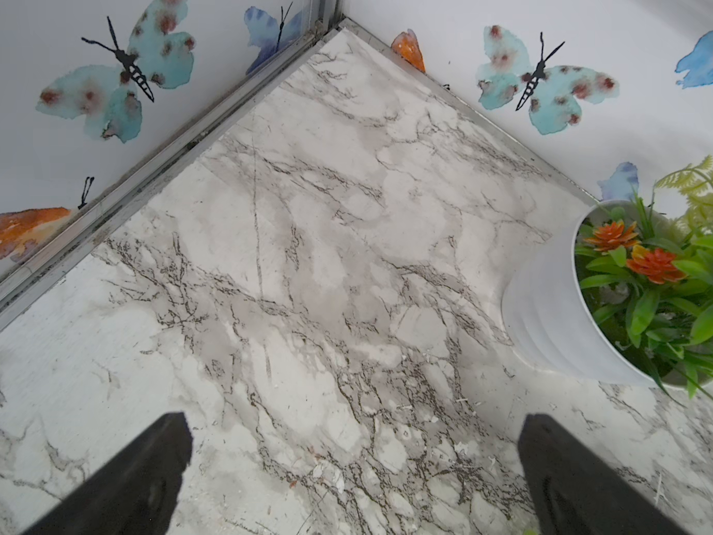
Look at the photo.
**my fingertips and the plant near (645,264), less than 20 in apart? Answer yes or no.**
Yes

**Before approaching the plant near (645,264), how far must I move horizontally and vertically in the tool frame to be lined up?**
7.1 in right and 1.0 in down

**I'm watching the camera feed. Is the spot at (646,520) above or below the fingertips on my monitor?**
Below

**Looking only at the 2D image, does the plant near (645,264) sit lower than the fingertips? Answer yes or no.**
No

